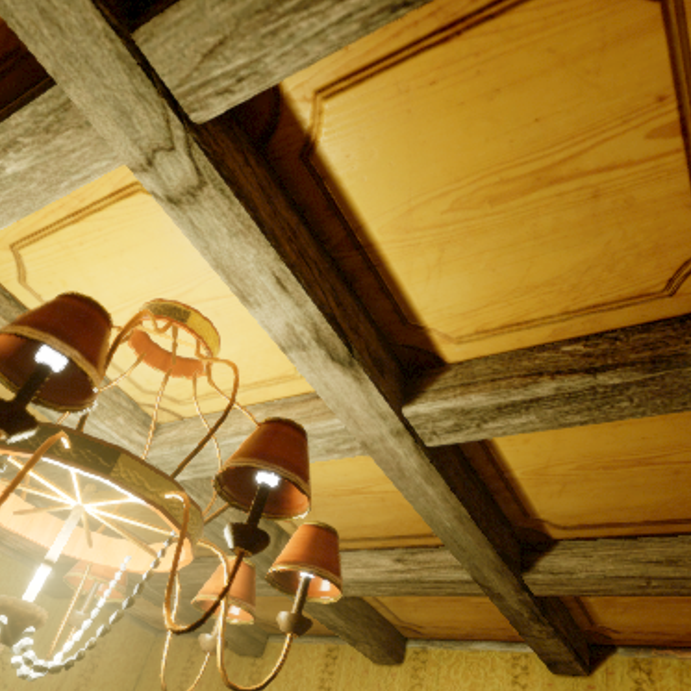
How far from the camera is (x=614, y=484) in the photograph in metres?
1.53

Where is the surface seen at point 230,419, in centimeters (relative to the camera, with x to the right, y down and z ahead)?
(-31, 21, 163)

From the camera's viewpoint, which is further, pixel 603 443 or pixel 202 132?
pixel 603 443

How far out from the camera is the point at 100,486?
1.96m

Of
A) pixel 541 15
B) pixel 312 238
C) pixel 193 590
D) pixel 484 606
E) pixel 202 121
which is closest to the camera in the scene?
pixel 541 15

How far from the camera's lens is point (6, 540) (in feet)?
9.69

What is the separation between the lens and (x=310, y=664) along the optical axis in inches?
116

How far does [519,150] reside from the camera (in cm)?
95

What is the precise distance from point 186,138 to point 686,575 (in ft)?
5.38

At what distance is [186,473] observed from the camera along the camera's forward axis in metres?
1.76

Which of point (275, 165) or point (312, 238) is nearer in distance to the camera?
point (275, 165)

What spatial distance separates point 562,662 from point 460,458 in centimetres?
127

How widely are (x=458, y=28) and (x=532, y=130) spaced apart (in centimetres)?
19

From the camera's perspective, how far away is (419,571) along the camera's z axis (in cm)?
198

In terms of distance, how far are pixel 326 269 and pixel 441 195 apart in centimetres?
27

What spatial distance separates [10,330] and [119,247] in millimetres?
597

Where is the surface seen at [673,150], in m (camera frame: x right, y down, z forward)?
(0.50, -0.29, 0.89)

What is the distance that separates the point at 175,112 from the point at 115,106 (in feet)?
0.31

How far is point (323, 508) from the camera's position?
6.50ft

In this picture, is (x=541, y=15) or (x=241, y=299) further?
(x=241, y=299)

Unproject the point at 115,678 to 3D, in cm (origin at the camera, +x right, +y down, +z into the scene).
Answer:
(-131, 191, 333)

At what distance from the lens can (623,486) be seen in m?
1.52

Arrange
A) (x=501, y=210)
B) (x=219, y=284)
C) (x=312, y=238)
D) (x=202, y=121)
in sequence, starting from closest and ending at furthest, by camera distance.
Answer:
(x=202, y=121) < (x=501, y=210) < (x=312, y=238) < (x=219, y=284)
